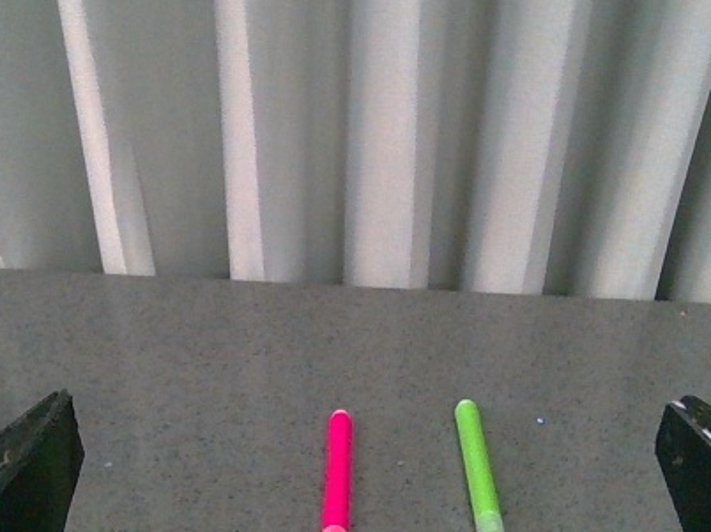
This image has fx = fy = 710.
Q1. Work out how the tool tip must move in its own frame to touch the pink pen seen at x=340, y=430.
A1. 18 mm right, 262 mm down, 271 mm forward

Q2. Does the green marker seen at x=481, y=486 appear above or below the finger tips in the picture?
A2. Below

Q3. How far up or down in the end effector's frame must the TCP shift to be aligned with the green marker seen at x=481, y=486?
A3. 261 mm down

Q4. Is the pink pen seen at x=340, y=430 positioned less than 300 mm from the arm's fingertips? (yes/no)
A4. No

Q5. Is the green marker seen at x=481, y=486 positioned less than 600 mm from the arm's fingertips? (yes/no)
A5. Yes

